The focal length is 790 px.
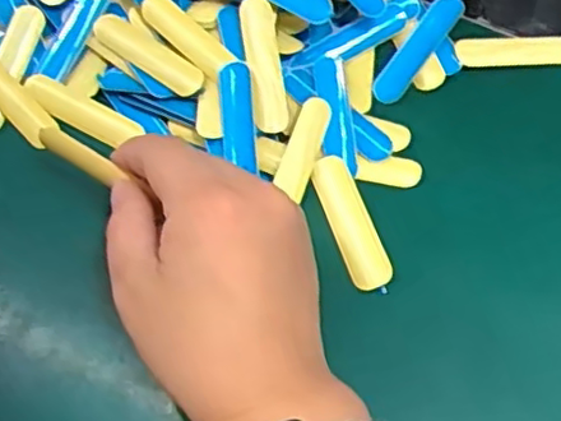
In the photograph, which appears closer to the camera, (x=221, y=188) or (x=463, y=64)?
(x=221, y=188)

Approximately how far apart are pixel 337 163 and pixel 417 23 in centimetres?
8.3

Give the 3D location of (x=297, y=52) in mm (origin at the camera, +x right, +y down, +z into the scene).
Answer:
(8, -73, 365)

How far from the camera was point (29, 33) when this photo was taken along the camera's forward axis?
371 millimetres

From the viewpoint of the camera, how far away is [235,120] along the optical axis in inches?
13.63

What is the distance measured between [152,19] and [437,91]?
13.6 centimetres

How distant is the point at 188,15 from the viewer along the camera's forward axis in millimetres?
357

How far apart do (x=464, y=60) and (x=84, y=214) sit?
0.189 m

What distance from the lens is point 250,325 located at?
0.250 meters

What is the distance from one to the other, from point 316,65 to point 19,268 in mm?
161

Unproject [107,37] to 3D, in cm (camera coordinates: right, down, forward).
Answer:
(-8.0, -8.0, 36.7)

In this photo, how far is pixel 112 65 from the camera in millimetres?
365

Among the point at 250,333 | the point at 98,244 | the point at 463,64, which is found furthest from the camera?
the point at 463,64

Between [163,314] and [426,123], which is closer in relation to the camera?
[163,314]

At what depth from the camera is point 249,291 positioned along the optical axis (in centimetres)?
24.9

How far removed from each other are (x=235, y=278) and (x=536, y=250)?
0.154 metres

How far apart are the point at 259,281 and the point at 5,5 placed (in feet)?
0.673

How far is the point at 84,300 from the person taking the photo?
335mm

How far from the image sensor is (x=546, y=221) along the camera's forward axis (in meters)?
0.342

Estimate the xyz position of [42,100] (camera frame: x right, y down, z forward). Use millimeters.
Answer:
(-110, -51, 364)

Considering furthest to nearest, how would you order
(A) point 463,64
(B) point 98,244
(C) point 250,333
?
(A) point 463,64 → (B) point 98,244 → (C) point 250,333

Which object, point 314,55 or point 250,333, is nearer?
point 250,333

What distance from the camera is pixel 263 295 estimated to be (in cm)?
25.0
